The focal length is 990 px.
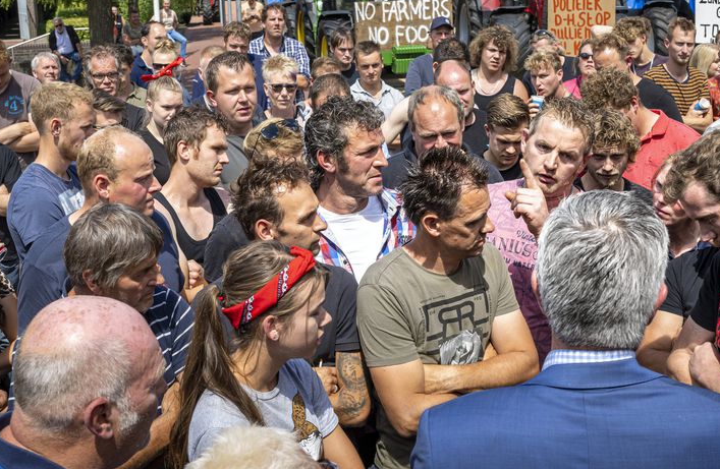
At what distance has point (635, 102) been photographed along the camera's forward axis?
5.10 m

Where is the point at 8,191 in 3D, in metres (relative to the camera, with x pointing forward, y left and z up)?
(6.05, 2.04, 0.25)

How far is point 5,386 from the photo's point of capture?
4500 millimetres

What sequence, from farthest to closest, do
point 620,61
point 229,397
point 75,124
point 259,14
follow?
point 259,14
point 620,61
point 75,124
point 229,397

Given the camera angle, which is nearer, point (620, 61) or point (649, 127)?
point (649, 127)

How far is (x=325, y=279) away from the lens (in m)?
2.93

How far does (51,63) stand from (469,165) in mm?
5742

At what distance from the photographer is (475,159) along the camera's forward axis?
3.89 meters

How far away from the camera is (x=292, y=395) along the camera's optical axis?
3.01 metres

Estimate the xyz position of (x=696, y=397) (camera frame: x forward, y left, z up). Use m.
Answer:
(1.97, -0.69, -0.34)

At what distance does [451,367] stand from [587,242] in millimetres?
1187

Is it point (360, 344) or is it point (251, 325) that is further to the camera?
point (360, 344)

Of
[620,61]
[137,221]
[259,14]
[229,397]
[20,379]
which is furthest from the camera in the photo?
[259,14]

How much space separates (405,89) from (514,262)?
13.9ft

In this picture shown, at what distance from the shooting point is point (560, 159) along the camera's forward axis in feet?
13.2

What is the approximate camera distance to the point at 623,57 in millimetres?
7223

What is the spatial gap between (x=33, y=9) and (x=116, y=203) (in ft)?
127

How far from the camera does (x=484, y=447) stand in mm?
1978

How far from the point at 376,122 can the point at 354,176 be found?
26 centimetres

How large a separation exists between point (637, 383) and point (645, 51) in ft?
22.1

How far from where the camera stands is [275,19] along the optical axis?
9.71 m

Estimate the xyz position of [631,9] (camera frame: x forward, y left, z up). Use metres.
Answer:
(15.59, -4.41, 3.67)

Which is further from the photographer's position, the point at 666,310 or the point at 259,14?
the point at 259,14
